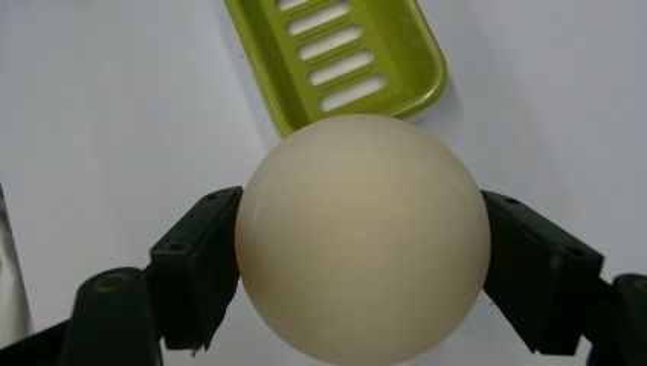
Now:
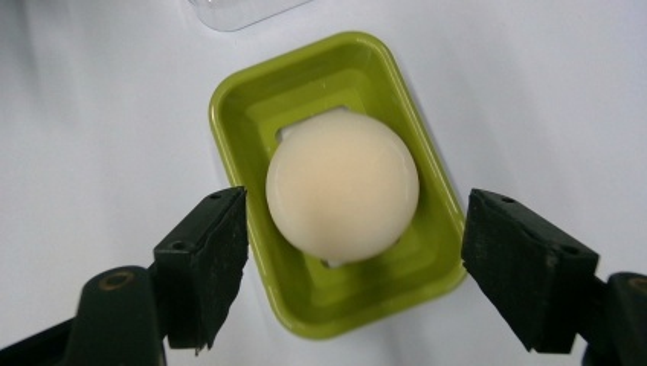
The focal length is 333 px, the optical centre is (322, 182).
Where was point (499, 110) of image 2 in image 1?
out of view
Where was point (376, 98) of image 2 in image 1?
out of view
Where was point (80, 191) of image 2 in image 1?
[100, 67]
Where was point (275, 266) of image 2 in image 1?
[277, 94]
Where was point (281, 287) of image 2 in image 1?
[283, 110]
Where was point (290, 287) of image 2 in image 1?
[291, 116]
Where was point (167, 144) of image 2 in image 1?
[176, 22]
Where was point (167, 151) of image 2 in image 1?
[177, 29]
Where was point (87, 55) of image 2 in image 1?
out of view
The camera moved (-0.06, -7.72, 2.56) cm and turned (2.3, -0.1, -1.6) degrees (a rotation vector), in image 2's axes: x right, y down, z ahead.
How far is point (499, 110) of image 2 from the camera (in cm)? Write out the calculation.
Same point in image 1: out of view, so can't triangulate
Depth by eye ≈ 18.7 cm
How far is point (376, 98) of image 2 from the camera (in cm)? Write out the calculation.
Same point in image 1: out of view, so can't triangulate
Depth by eye ≈ 17.3 cm
